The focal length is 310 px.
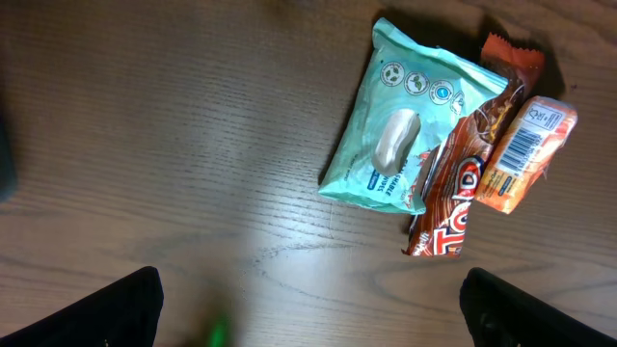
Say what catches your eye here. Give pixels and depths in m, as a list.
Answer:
- teal packet (405, 121): 0.188 m
- orange packet (524, 153): 0.205 m
- brown candy bar (453, 197): 0.221 m

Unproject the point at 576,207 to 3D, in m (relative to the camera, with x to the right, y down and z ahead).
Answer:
(0.231, 0.029, 0.269)

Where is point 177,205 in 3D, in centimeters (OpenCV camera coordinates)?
(-10.9, 2.6, 25.6)

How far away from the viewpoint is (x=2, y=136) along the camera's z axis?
0.725 ft

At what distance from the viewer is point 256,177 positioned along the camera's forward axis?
0.246 meters

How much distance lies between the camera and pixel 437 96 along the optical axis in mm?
179

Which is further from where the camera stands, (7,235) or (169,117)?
(7,235)

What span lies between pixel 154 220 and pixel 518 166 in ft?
0.915

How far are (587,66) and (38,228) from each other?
0.442 metres

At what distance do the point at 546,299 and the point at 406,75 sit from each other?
0.303 metres

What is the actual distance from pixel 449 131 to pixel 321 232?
0.447ft

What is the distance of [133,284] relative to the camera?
0.081m

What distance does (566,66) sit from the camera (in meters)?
0.212

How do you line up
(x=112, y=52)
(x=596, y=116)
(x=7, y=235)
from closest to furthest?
1. (x=112, y=52)
2. (x=596, y=116)
3. (x=7, y=235)

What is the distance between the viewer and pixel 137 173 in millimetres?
241

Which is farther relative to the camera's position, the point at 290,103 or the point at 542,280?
the point at 542,280

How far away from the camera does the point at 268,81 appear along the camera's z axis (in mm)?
211

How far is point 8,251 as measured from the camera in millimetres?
274
